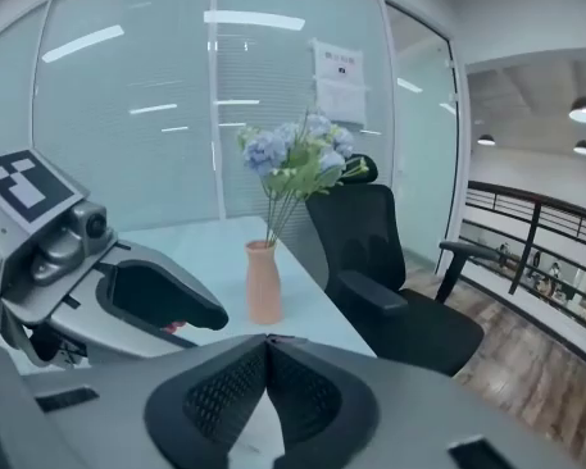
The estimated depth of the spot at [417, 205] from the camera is 1.571 m.
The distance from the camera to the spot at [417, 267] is 1.966 m.
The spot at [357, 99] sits 0.997 m from the camera.
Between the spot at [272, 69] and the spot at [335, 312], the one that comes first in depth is the spot at [335, 312].
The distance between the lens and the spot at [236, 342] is 0.091 m.
